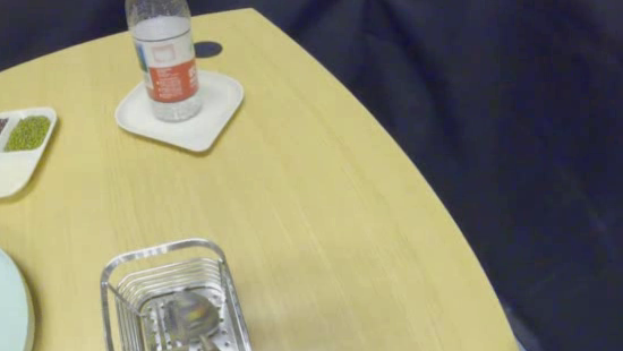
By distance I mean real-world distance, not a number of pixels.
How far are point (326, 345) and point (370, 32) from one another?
0.88 metres

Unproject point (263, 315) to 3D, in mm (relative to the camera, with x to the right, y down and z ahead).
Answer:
(-33, 125, 268)

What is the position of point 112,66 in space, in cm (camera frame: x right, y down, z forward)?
(-29.3, -21.1, 49.3)

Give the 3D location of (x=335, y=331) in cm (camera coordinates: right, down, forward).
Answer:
(2.7, 13.8, 26.9)

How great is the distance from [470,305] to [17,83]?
28.76 inches

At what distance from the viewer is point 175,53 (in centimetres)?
32.4

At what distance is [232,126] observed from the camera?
413 millimetres

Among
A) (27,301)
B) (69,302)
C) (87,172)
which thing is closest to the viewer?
(27,301)

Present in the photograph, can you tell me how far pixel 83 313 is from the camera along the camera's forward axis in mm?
237

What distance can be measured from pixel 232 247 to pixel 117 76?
1.200 feet

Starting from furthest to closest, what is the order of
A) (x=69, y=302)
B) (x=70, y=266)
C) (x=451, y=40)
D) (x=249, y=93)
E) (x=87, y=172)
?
(x=451, y=40) → (x=249, y=93) → (x=87, y=172) → (x=70, y=266) → (x=69, y=302)

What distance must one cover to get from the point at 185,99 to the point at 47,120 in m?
0.20

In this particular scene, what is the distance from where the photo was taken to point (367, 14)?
2.857ft

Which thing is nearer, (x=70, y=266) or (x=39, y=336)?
(x=39, y=336)

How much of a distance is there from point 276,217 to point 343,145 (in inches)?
5.31

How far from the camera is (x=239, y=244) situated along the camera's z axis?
1.017 ft

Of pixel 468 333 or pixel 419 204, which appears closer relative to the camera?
pixel 468 333

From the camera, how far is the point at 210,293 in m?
0.26

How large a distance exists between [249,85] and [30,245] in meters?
0.35

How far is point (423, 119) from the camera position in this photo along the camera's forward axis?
90.1 centimetres

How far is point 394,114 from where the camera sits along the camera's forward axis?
984mm

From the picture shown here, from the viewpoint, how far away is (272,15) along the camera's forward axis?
82.0 cm

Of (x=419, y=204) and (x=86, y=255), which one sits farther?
(x=419, y=204)
